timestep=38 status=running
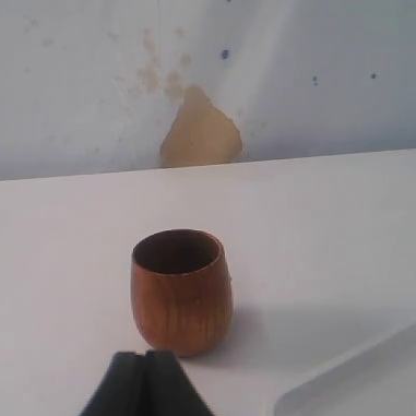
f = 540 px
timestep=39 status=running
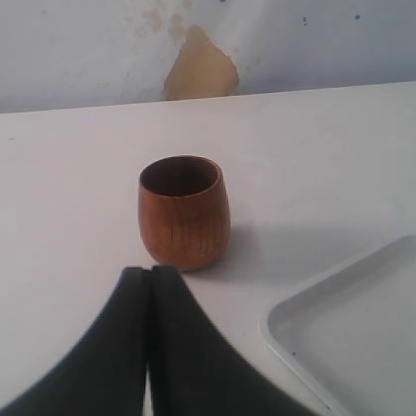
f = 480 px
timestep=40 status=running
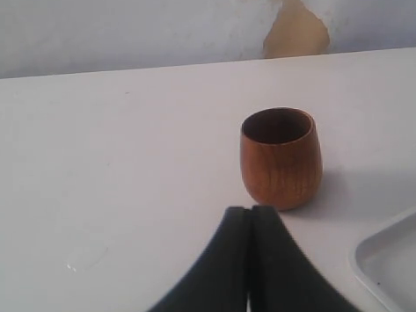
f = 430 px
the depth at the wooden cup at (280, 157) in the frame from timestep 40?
The camera depth at the wooden cup at (280, 157) in the frame from timestep 40 is 35.9 cm.
